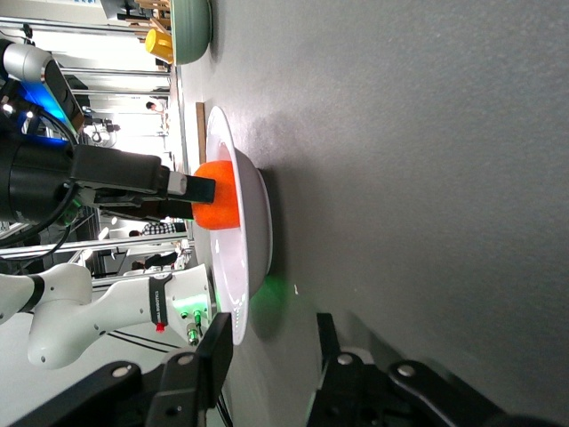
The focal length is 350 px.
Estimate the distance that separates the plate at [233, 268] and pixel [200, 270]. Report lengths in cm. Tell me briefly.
roughly 54.6 centimetres

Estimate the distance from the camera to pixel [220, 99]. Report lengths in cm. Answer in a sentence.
The depth is 48.4 centimetres.

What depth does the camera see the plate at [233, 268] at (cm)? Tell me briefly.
Somewhere near 37.3 centimetres.

